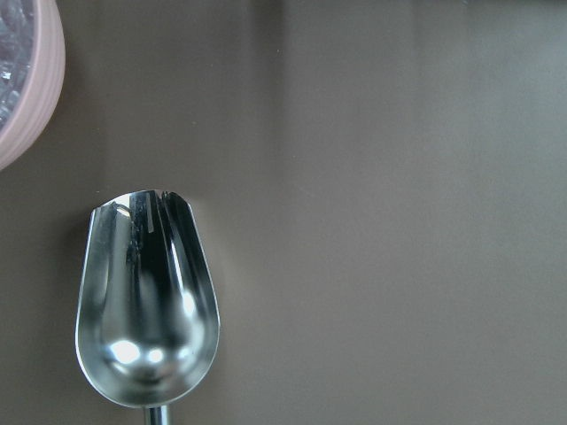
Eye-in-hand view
- How far is the surface at x=207, y=287 from me, looking through this camera? Reply in plain English.
- The estimated depth of the surface at x=207, y=287 from the camera is 287 mm.
- What is the direct line distance between the surface at x=456, y=241 and the surface at x=207, y=287? Reply in plain English.
- Going straight from the surface at x=456, y=241 to the surface at x=207, y=287 covers 193 mm.
- What is the distance between the camera and the surface at x=553, y=319? Reply in plain English.
- From the lens, the surface at x=553, y=319 is about 326 mm away.
- How far from the camera would you say the surface at x=516, y=213 is? Reply in plain English.
- The surface at x=516, y=213 is at a depth of 321 mm.
